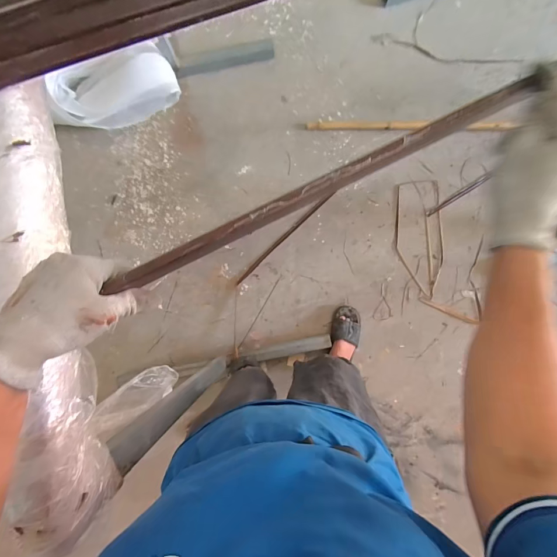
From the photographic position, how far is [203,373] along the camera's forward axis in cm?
88.9

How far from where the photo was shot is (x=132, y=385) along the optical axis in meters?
0.585

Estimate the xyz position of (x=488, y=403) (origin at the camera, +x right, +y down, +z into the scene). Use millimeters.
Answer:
(180, 108, 282)

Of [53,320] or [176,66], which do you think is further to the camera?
[176,66]

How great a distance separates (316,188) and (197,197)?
3.489 feet

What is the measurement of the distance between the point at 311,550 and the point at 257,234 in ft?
3.700

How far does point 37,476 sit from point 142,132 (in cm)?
126.9

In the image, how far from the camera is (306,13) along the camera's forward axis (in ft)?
4.269

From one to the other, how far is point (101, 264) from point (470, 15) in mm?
1615

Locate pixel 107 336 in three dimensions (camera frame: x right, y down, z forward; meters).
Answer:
(-0.654, 0.222, 1.258)

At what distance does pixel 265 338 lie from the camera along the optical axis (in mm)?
1244

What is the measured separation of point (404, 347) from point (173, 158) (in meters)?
1.143

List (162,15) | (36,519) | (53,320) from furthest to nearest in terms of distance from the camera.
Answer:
(162,15) → (36,519) → (53,320)

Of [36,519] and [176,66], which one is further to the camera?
[176,66]

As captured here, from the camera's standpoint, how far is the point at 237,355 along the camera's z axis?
1.194 metres

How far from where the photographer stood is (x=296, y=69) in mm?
1292

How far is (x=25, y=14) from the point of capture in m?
0.351

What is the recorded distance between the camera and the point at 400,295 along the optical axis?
123.1 cm

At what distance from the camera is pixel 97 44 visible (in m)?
0.351

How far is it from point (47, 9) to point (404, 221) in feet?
3.814

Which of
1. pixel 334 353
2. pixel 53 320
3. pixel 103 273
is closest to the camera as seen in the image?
pixel 53 320

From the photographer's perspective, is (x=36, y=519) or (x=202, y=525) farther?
(x=36, y=519)

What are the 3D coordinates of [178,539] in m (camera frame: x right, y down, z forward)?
(-0.061, 0.160, 0.201)
